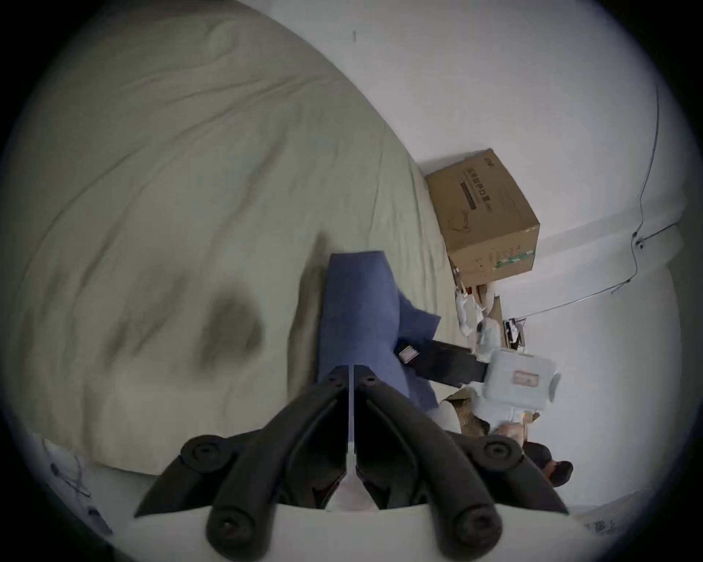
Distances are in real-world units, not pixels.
[INFO] distance from pixel (368, 207) to pixel (378, 190): 3.7 inches
[INFO] pixel (269, 108) distance from viewpoint: 7.7 inches
[INFO] pixel (388, 158) vs pixel (378, 190) nearer: Pixel (378, 190)
[INFO] viewer distance to pixel (271, 323): 5.7 inches
[INFO] pixel (204, 409) depth (from camera): 3.5 inches
[INFO] distant one of pixel (368, 207), pixel (237, 392): Pixel (368, 207)
[INFO] Distance (pixel (269, 108), pixel (388, 158)): 17.5 inches
